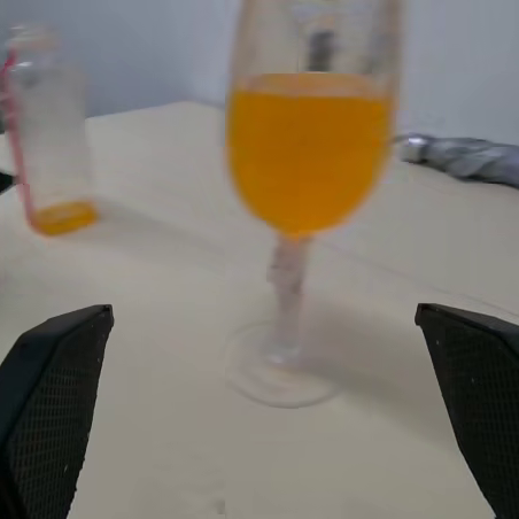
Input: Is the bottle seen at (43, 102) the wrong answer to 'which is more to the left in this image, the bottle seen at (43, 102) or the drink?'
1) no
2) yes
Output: 1
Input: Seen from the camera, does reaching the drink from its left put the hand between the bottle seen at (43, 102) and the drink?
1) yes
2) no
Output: 1
